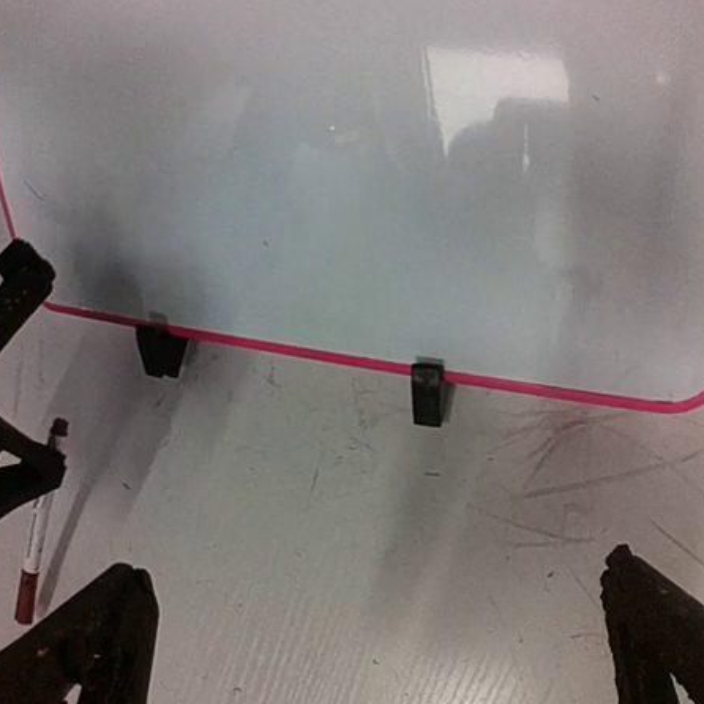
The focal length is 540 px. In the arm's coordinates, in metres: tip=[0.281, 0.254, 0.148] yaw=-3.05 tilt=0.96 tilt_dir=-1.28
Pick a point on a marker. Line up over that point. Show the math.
Marker: at (60, 428)
Spot straight below the gripper: (471, 586)
Gap right in the image ≈ -0.226 m
Gap up in the image ≈ 0.078 m
Image right, in the arm's axes = (cos(yaw), sin(yaw)) = (cos(-3.05), sin(-3.05)) = (-0.996, -0.091)
Image up, in the arm's axes = (-sin(yaw), cos(yaw)) = (0.091, -0.996)
Move = gap right × image right + gap up × image up = -0.226 × (-0.996, -0.091) + 0.078 × (0.091, -0.996) = (0.232, -0.057) m
Goal = tip + move = (0.281, 0.254) + (0.232, -0.057) = (0.513, 0.197) m
Distance to move = √(0.232² + (-0.057)²) = 0.239 m
Already lined up (within 0.02 m)? 0.239 ≥ 0.02, so no
